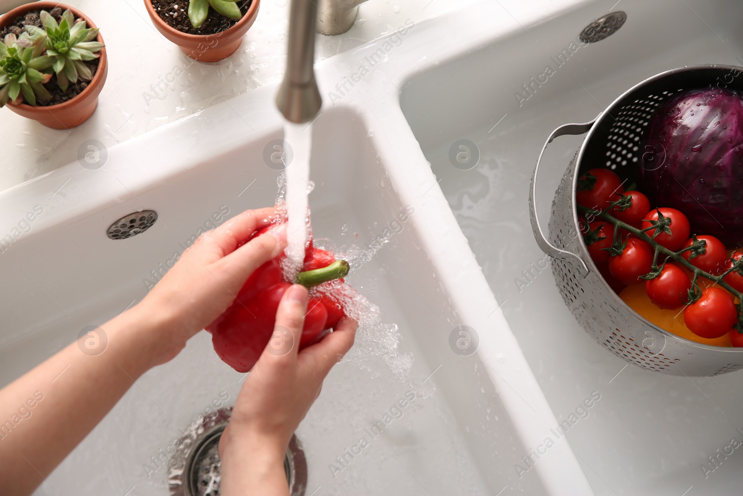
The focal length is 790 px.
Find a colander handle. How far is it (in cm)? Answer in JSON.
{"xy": [532, 202], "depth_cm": 54.7}
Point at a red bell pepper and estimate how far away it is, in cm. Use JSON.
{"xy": [264, 305], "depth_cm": 50.8}
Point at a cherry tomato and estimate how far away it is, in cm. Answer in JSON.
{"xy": [711, 314], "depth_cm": 52.1}
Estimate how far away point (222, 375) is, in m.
0.631
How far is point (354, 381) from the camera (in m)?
0.638
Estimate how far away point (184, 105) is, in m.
0.577
